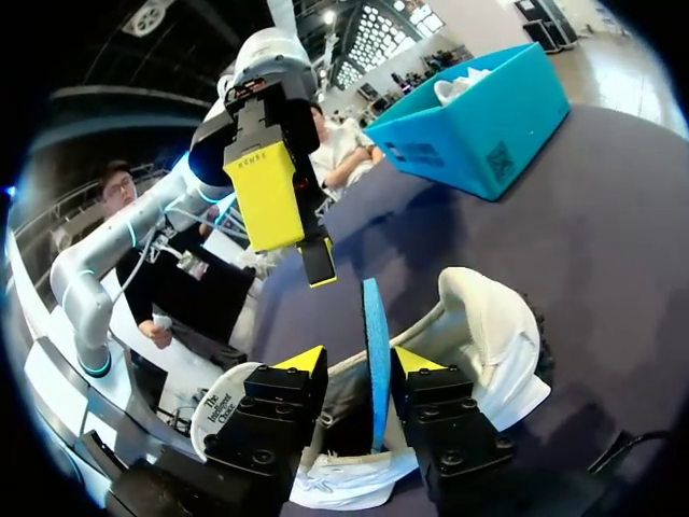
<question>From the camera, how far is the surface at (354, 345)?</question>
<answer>29.4 centimeters</answer>
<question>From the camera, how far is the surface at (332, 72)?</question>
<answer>533.4 centimeters</answer>
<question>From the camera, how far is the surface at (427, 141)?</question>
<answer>27.9 centimeters</answer>
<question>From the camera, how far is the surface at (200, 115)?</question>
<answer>417.4 centimeters</answer>
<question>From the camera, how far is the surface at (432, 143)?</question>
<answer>27.2 centimeters</answer>
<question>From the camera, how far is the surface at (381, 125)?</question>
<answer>36.7 centimeters</answer>
